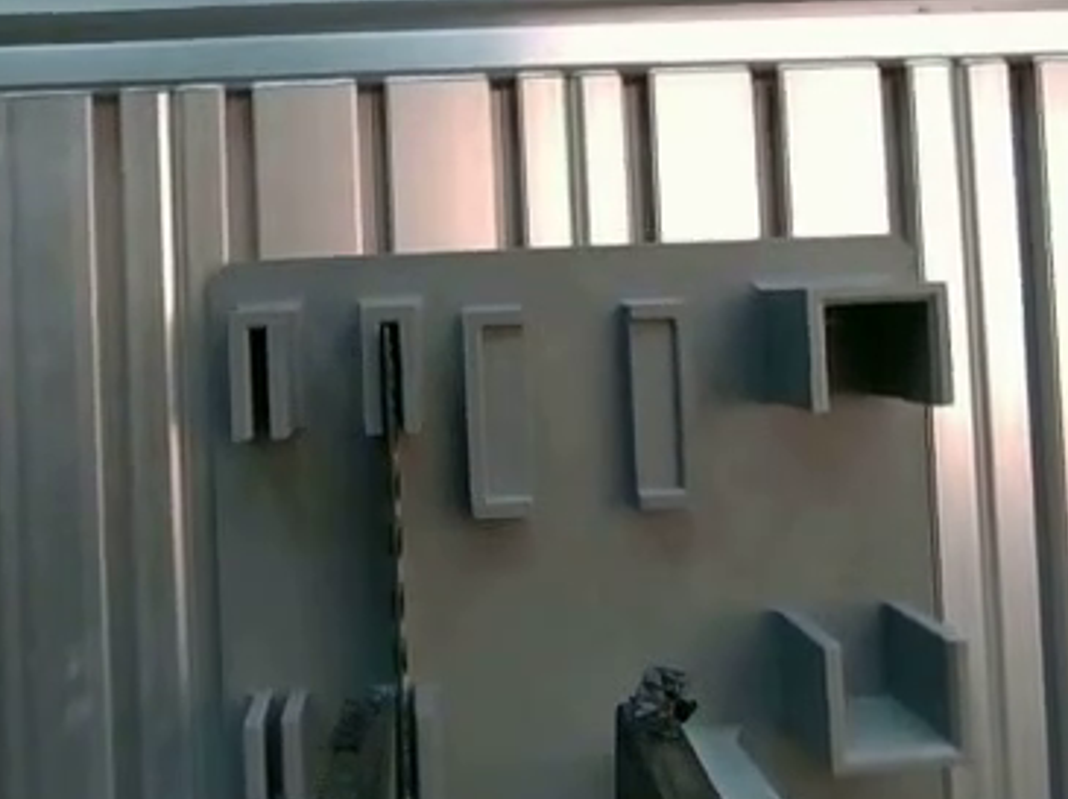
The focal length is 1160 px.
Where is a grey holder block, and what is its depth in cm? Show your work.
Location: (858, 730)
Edges: (779, 695), (963, 684)
Span in pixels = √((963 - 779)² + (695 - 684)²) = 184 px
True span ≈ 4.9 cm
Depth = focal length · true span / span in pixels = 1160 · 4.9 / 184 = 30.9 cm
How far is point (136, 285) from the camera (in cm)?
34.4
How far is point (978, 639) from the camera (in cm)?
34.4
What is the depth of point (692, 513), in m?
0.34
